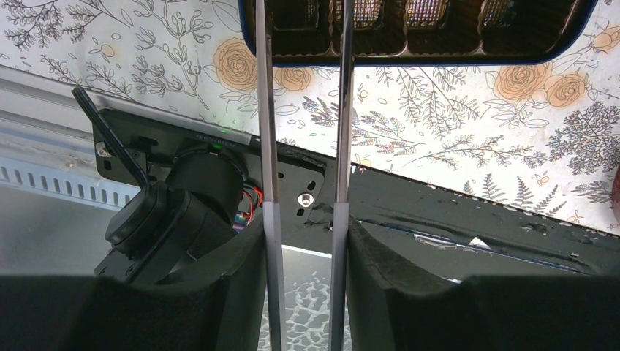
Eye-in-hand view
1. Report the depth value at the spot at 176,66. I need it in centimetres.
~23.6 centimetres
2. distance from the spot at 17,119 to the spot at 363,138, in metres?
~0.295 metres
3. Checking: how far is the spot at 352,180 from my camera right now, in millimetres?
~298 millimetres
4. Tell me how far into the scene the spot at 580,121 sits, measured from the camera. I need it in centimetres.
~26.0 centimetres
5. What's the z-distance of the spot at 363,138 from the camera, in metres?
~0.271 metres
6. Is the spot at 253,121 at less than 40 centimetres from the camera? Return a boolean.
true
